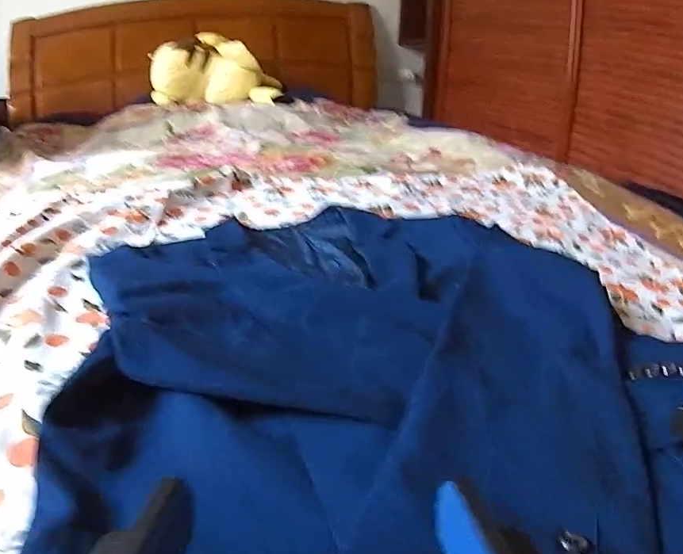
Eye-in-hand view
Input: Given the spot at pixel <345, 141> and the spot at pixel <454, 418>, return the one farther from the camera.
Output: the spot at pixel <345, 141>
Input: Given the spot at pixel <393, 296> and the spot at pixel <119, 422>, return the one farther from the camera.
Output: the spot at pixel <393, 296>
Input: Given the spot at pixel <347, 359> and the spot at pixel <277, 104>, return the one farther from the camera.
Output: the spot at pixel <277, 104>
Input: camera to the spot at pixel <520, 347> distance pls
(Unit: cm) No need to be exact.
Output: 33 centimeters
